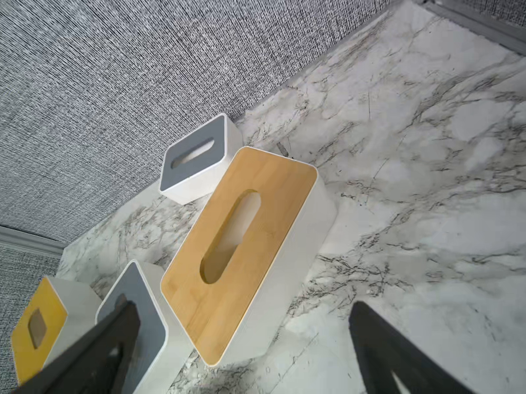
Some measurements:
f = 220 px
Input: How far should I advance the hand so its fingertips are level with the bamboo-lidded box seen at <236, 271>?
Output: about 113 millimetres
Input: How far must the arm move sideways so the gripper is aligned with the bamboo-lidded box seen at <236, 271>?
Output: left 11 millimetres
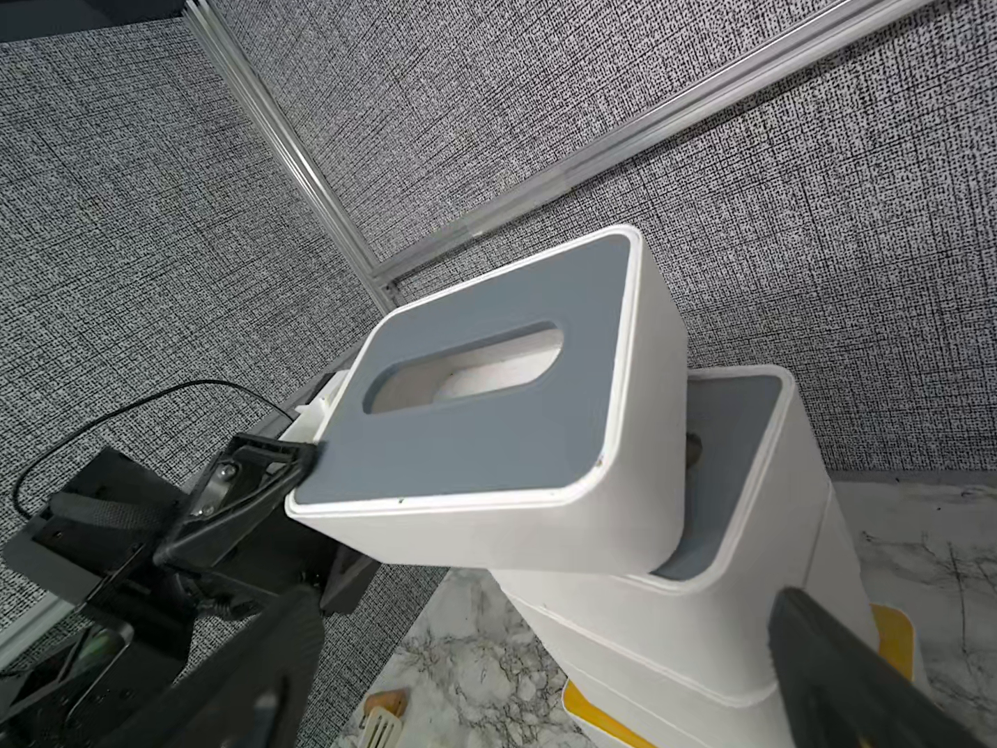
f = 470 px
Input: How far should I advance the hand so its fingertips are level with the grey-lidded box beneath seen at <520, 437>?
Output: about 75 millimetres
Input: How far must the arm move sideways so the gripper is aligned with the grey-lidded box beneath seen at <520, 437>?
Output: left 11 millimetres
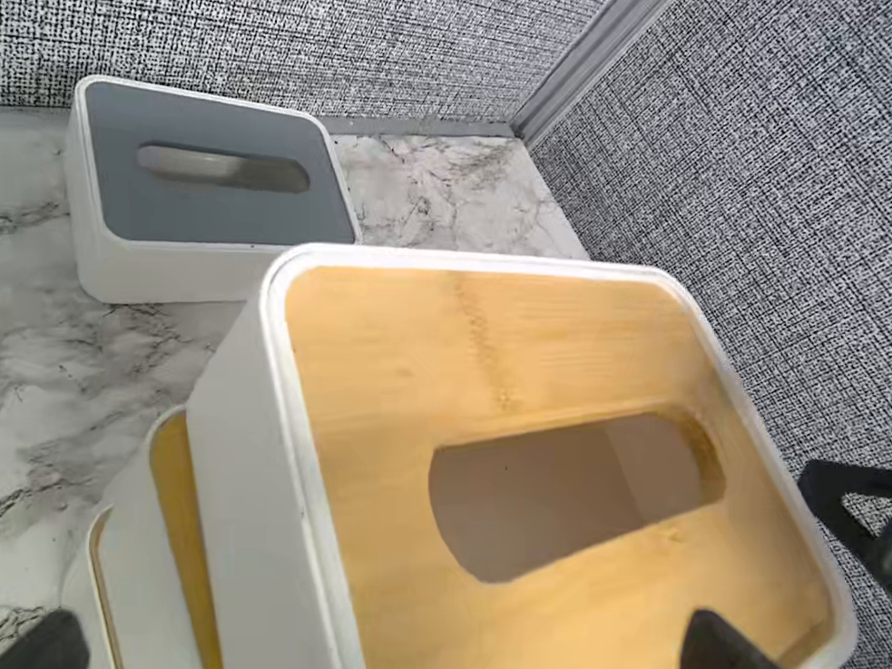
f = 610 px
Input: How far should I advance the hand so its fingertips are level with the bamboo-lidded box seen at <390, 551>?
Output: about 20 millimetres
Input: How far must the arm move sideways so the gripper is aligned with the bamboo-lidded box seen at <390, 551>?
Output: right 4 millimetres
